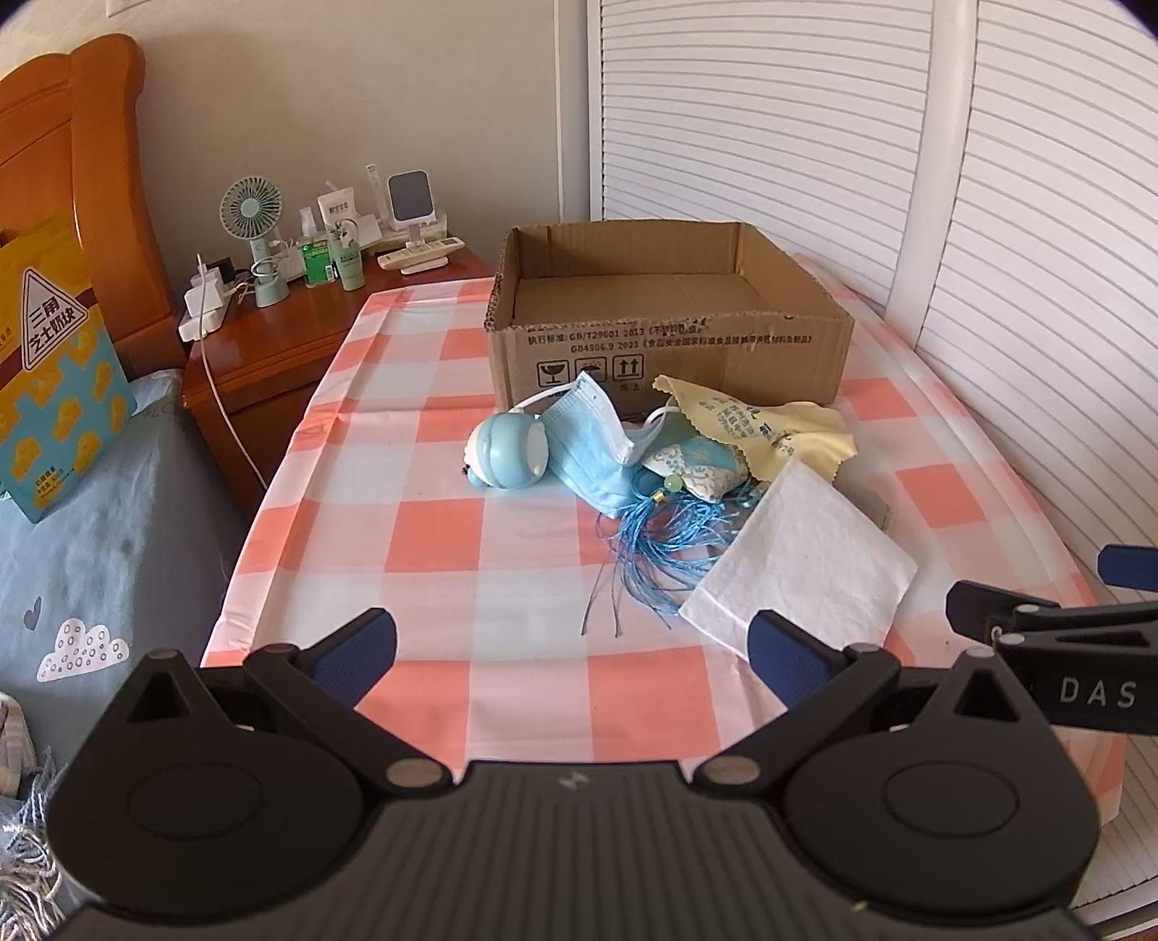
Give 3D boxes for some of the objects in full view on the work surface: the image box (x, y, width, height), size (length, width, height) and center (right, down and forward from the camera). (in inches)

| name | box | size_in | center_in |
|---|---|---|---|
| blue and white ball | [465, 412, 84, 77] | [1.9, 1.1, 1.7] | [-1.7, -0.2, 12.4] |
| blue face mask | [541, 372, 136, 146] | [3.3, 1.9, 2.0] | [0.4, -0.6, 12.4] |

